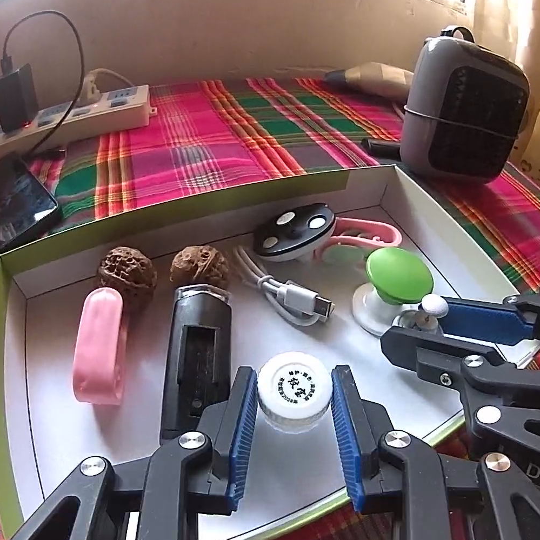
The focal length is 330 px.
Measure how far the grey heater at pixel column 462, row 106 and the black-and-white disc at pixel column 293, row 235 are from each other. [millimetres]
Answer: 184
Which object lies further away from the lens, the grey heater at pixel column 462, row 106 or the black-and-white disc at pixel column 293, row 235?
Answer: grey heater
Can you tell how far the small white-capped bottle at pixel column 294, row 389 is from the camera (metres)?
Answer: 0.112
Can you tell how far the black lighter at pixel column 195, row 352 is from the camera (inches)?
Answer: 4.7
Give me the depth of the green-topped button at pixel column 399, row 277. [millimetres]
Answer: 144
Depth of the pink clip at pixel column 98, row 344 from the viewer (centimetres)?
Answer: 11.1
